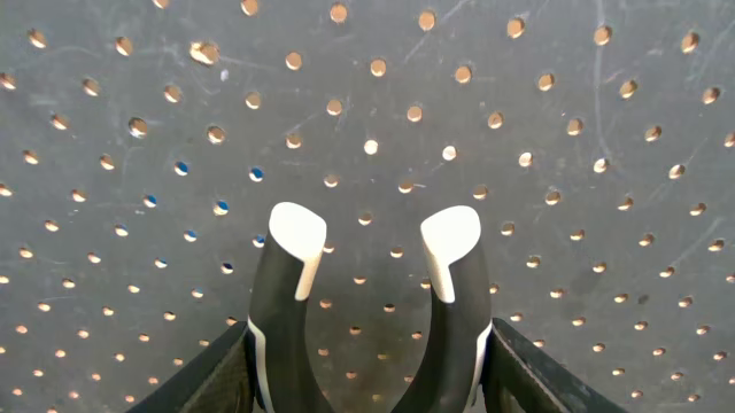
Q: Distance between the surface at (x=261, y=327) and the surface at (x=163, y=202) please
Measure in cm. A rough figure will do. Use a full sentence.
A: In the real scene, the surface at (x=261, y=327) and the surface at (x=163, y=202) are separated by 8 cm, point to point.
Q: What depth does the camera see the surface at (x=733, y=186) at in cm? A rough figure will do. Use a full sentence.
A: Along the camera's viewing axis, the surface at (x=733, y=186) is 13 cm out.
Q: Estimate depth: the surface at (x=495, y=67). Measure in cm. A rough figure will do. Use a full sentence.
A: In camera coordinates, the surface at (x=495, y=67) has a depth of 11 cm.
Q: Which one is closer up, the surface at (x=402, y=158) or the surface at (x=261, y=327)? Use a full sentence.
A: When the surface at (x=402, y=158) and the surface at (x=261, y=327) are compared by distance to the camera, the closer is the surface at (x=261, y=327).
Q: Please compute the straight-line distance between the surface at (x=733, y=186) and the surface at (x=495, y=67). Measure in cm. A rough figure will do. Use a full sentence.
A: The 3D distance between the surface at (x=733, y=186) and the surface at (x=495, y=67) comes to 9 cm.
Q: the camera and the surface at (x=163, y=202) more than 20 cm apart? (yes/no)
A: no
